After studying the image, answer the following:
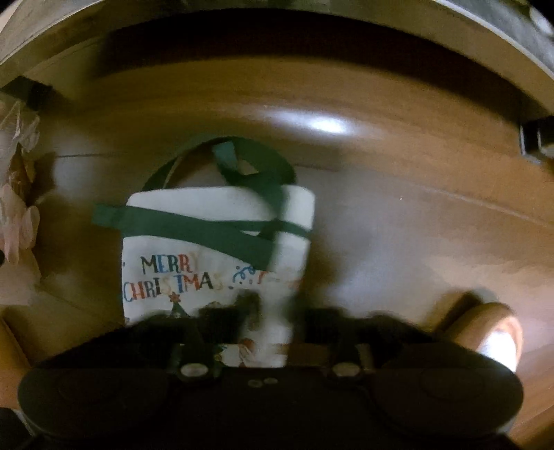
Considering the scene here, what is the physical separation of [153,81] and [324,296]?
22.6cm

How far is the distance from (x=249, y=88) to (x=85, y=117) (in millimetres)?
171

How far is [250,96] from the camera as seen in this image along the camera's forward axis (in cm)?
16.9

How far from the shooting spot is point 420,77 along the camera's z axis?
15.9cm

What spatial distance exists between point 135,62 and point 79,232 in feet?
0.568

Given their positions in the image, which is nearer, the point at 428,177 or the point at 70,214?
the point at 428,177

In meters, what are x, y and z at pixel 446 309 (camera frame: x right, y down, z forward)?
(0.142, 0.060, 0.170)

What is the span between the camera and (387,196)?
0.167 meters

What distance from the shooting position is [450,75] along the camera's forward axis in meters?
0.157

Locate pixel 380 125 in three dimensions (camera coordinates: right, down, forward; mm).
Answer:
(78, -81, 164)

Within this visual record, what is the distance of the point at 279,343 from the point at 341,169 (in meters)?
0.122

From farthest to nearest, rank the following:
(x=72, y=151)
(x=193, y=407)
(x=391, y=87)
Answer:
(x=72, y=151) → (x=391, y=87) → (x=193, y=407)

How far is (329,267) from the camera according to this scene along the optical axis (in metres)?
0.174

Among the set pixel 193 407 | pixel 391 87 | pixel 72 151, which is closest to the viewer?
pixel 193 407

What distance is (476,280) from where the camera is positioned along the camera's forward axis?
0.166 m

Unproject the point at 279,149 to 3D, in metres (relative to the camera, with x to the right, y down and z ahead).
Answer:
(0.005, -0.060, 0.172)

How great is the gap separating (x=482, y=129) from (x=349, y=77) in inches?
5.16

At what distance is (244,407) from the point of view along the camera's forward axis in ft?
0.147

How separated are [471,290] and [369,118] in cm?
16.4

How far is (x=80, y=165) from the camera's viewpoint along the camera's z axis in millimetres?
190

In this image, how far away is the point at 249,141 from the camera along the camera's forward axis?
17.4cm

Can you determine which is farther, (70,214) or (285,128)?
(70,214)

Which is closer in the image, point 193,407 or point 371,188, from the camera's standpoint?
point 193,407
